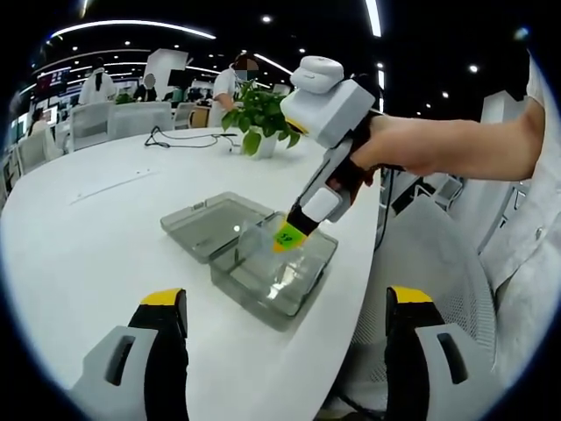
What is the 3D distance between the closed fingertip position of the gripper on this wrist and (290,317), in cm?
5.5

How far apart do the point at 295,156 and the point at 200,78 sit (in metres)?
5.12

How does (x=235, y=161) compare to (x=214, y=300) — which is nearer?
(x=214, y=300)

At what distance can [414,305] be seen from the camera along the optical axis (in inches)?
2.75

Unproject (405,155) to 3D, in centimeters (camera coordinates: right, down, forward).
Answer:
(9.9, -4.4, 12.4)

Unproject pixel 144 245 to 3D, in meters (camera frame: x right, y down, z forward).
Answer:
(-0.213, 0.054, 0.217)

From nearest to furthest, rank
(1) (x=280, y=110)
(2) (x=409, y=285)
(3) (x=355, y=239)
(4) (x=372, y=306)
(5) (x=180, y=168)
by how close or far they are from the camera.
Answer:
(2) (x=409, y=285)
(4) (x=372, y=306)
(3) (x=355, y=239)
(5) (x=180, y=168)
(1) (x=280, y=110)

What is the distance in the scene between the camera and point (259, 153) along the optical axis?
0.69 meters

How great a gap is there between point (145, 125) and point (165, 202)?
2.938ft

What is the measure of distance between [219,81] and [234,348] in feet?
5.80

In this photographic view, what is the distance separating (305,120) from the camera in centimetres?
13.8

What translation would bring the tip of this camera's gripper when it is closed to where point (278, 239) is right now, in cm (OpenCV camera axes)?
(-1.0, -2.8, 6.6)

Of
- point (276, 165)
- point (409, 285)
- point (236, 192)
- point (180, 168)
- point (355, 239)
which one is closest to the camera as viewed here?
point (409, 285)

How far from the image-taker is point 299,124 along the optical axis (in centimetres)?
14.7

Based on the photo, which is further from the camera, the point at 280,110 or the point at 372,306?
the point at 280,110

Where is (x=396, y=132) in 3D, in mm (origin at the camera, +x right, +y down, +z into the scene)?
(89, -61, 118)

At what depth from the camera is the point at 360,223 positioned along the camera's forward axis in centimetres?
45.0

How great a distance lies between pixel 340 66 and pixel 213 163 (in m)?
0.53

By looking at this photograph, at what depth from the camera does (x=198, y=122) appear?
12.225ft

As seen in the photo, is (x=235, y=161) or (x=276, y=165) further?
(x=276, y=165)

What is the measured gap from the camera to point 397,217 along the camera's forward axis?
40.3cm

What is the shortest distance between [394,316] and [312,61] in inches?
7.04

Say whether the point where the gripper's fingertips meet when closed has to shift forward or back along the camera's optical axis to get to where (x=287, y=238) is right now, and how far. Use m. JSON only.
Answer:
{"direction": "forward", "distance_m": 0.062}

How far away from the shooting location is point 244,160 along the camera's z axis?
0.66 metres

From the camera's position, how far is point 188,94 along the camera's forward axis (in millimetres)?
2897

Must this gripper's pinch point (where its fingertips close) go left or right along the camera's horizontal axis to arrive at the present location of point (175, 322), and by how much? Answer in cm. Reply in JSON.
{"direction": "left", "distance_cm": 5.5}

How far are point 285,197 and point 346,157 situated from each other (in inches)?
13.15
